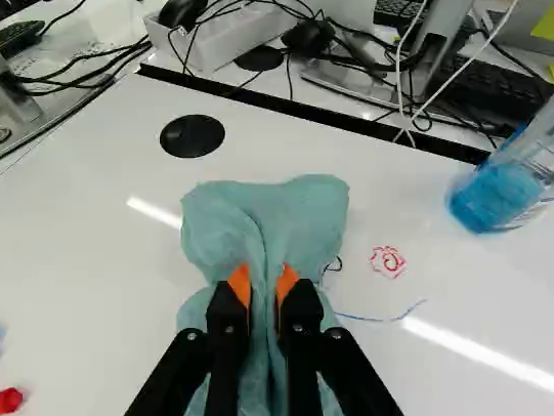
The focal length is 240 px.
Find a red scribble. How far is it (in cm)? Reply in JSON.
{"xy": [389, 261], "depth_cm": 24.7}
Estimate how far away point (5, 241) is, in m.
0.258
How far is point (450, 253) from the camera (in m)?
0.252
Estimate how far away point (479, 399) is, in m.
0.188
